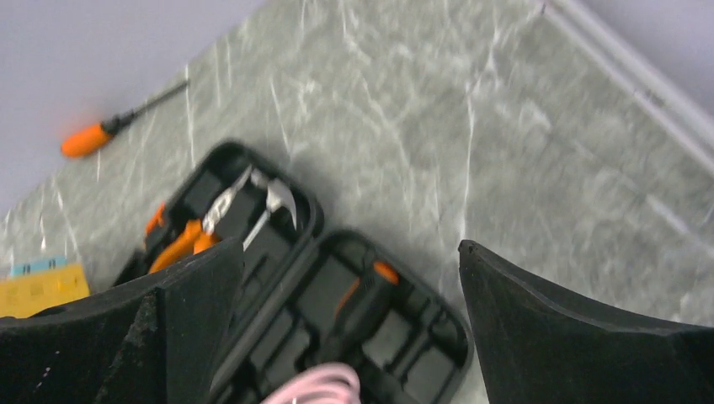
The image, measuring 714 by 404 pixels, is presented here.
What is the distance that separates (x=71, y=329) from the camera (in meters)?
0.06

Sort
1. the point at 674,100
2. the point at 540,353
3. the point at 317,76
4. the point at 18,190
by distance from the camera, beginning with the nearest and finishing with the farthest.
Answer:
the point at 540,353 → the point at 674,100 → the point at 317,76 → the point at 18,190

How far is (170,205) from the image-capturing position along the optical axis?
0.35 metres

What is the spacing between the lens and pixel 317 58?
377mm

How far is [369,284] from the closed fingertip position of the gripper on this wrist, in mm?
124

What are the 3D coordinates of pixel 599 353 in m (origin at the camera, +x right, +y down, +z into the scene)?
(0.039, 0.025, 0.060)

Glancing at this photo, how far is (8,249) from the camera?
477mm

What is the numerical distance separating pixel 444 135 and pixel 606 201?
130mm

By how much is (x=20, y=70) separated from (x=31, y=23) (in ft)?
0.19

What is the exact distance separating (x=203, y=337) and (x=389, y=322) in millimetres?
173

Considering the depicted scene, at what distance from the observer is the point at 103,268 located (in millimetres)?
410

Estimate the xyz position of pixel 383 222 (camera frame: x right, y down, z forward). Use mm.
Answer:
(17, 19, 310)

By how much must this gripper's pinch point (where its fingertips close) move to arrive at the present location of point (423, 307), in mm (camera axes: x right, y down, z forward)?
(50, 61, 121)

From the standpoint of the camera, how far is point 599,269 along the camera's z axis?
0.25 meters

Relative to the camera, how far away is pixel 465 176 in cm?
29.6

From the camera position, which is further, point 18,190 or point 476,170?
point 18,190

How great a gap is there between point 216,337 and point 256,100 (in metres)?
0.32

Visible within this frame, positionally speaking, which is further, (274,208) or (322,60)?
(322,60)

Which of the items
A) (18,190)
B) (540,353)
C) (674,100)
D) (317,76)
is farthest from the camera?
(18,190)

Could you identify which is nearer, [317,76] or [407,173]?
[407,173]

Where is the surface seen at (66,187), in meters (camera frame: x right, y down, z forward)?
(-0.385, -0.017, 0.468)

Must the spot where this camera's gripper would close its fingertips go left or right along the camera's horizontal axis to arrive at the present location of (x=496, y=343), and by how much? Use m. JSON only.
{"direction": "right", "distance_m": 0.045}

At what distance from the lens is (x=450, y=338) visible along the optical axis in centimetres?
26.1

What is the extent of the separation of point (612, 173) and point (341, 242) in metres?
0.21

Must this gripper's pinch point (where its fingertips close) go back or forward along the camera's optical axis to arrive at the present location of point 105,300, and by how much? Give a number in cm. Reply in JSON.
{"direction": "back", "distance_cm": 6.6}

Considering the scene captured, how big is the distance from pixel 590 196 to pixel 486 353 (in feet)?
0.66

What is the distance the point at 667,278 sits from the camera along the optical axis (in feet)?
0.77
